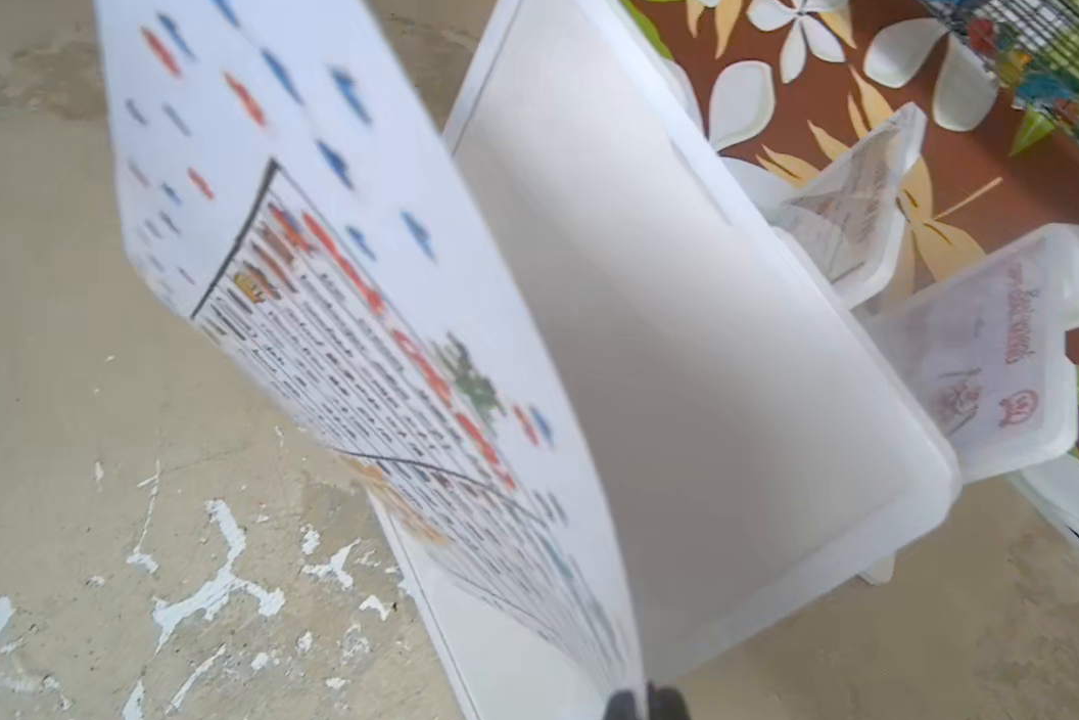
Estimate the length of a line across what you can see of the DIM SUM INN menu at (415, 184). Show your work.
Actual size ≈ 15.4 cm
Edges: (206, 334), (634, 29)
Apparent size = sqrt((634 - 206)^2 + (334 - 29)^2) = 526 px
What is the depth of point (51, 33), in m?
0.51
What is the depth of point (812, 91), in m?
0.60
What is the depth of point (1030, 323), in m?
0.39
